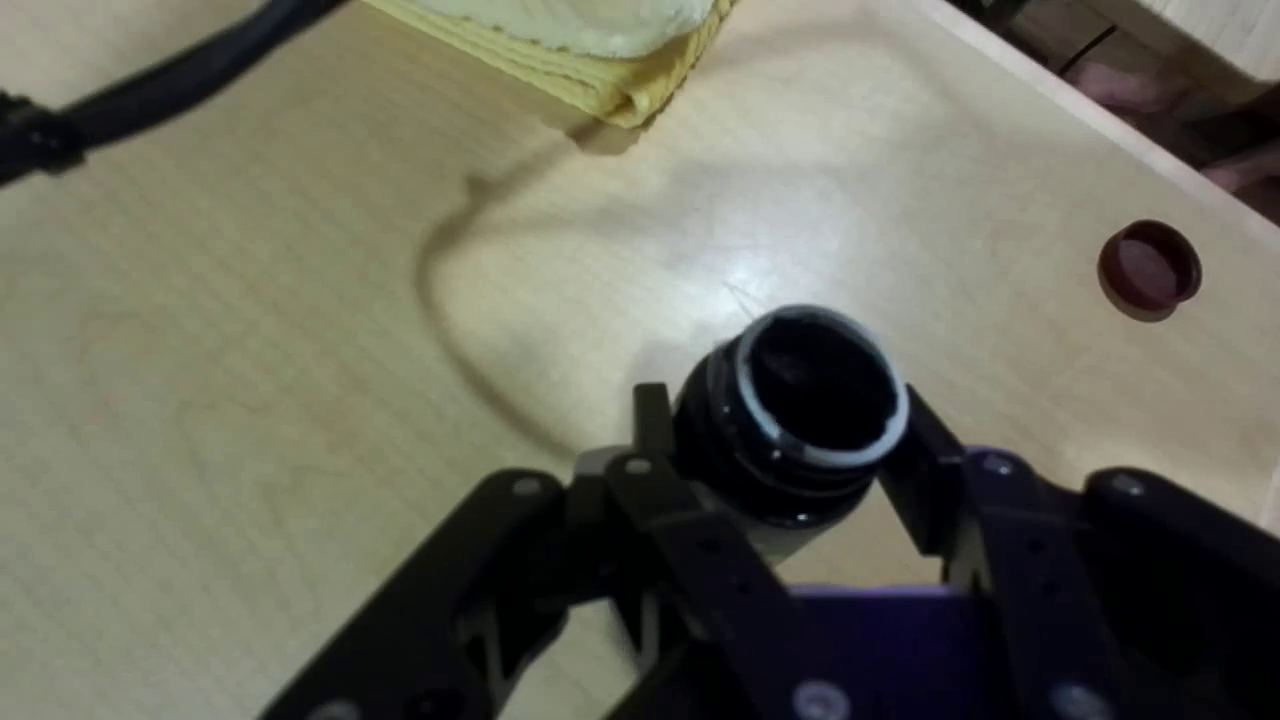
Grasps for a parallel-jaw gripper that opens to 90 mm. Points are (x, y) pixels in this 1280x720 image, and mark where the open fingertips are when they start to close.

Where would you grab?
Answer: [[1103, 212], [1186, 330]]

